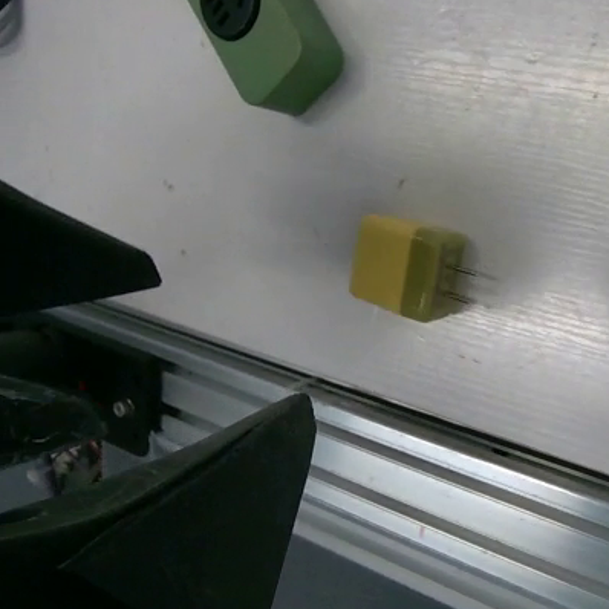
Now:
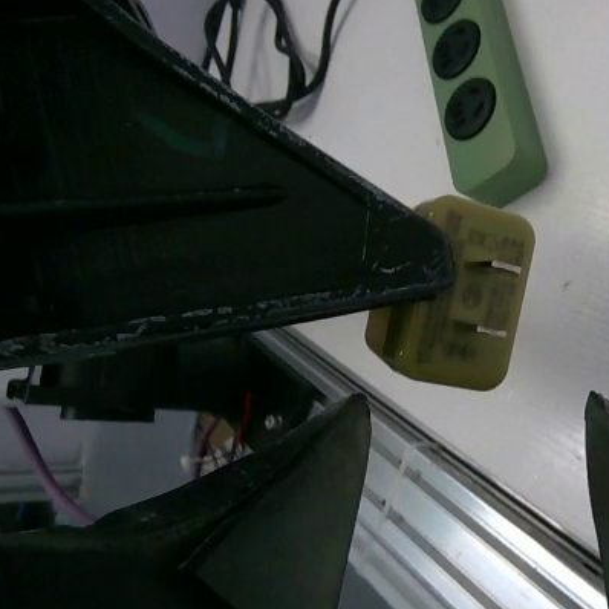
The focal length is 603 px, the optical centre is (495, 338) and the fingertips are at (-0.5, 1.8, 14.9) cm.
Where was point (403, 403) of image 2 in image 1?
[263, 348]
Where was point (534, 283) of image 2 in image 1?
[367, 188]
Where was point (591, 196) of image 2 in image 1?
[401, 80]
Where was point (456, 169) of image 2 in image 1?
[237, 75]
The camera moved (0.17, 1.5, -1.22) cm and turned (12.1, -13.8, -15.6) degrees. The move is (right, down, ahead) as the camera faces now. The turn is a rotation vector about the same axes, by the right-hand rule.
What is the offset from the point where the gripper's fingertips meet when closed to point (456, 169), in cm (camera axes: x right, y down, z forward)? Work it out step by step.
In image 1: (237, 75)
Lens distortion: small, but the parallax is too slight for a reliable depth
Depth ≈ 33.4 cm
Right of the camera = (x − centre x) × depth / focal length = (456 − 495) × 33.4 / 603 = -2.2 cm
Down from the camera = (y − centre y) × depth / focal length = (169 − 338) × 33.4 / 603 = -9.4 cm
From the fingertips = (right, down, depth) − fingertips = (-2.2, -9.4, 33.4) − (-0.5, 1.8, 14.9) = (-1.7, -11.2, 18.5) cm
Between the fingers? no
